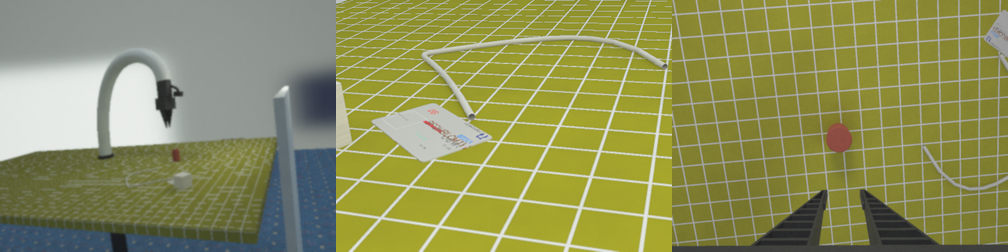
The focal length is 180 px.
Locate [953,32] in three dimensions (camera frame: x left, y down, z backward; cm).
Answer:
(-17.9, -14.8, -29.0)

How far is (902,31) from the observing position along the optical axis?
0.287 m

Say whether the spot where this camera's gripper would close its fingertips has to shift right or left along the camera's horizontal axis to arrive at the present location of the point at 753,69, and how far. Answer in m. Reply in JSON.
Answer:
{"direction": "left", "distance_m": 0.139}

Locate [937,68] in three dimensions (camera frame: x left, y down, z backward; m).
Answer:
(-0.158, -0.093, -0.295)

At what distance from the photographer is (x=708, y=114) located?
291mm

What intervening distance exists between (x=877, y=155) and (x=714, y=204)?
0.287 meters

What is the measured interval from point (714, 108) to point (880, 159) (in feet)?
0.923

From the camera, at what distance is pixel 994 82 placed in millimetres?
301

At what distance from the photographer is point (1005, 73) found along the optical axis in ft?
0.985

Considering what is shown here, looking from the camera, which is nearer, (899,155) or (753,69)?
(753,69)

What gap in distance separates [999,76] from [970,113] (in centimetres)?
7.4

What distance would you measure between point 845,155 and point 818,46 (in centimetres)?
18.0

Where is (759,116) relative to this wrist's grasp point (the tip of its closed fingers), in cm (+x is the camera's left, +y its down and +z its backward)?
(13.2, -6.8, -14.9)

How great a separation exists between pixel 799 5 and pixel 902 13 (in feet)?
0.520

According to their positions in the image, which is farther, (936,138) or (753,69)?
(936,138)

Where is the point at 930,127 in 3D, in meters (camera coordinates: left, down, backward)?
(-0.151, 0.001, -0.306)

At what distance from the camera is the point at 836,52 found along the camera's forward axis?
28.7 centimetres

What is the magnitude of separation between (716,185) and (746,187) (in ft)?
0.158

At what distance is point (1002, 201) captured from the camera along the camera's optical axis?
0.326m

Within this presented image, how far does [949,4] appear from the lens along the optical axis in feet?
0.934

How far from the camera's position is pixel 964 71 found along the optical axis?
0.976 feet

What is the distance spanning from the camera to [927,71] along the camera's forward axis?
29.5 cm

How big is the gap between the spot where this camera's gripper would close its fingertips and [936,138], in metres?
0.231
